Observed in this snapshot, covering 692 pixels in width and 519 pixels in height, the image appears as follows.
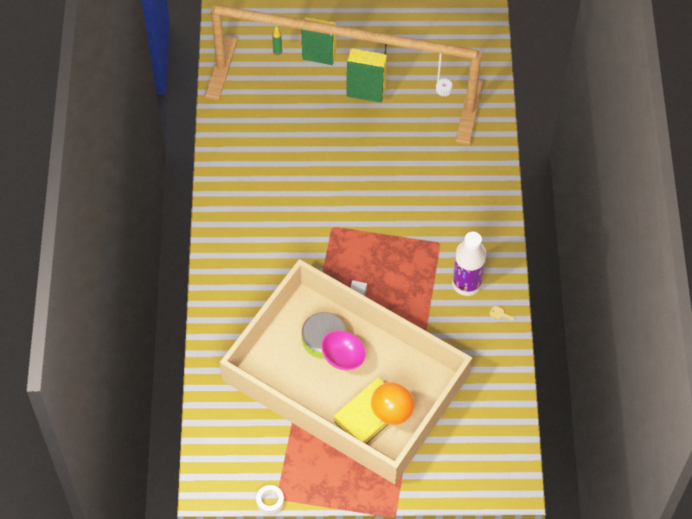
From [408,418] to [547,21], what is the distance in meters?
1.95

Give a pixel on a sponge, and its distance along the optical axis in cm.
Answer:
(318, 45), 328.2 cm

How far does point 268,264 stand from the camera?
3.19 metres

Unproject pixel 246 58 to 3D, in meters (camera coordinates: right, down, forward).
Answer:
(-0.209, -0.421, 3.439)

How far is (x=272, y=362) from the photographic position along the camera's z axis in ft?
10.09

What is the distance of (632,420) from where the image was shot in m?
3.19

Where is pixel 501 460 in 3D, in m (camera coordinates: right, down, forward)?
(0.282, 0.365, 2.983)

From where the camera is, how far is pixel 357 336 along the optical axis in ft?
10.19

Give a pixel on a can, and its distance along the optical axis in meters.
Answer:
(318, 331), 3.070 meters

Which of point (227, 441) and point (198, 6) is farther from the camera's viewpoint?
point (198, 6)

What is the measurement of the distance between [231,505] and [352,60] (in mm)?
918

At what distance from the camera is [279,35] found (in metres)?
3.28

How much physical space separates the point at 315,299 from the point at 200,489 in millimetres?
437

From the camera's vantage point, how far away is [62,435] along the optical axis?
8.741 feet

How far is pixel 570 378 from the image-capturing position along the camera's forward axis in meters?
4.01

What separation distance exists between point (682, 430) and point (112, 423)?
115.3 centimetres

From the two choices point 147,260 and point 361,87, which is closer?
point 361,87

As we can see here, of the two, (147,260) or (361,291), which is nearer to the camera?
(361,291)

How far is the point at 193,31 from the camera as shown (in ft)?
14.99
